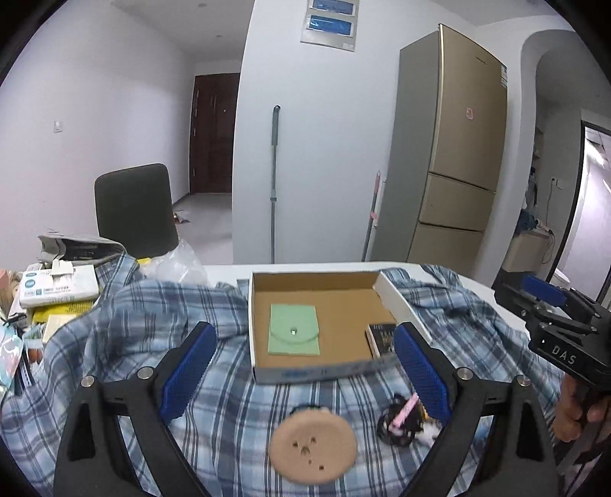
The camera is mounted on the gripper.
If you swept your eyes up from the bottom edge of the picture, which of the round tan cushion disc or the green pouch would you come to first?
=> The round tan cushion disc
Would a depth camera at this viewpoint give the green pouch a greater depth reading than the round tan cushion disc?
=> Yes
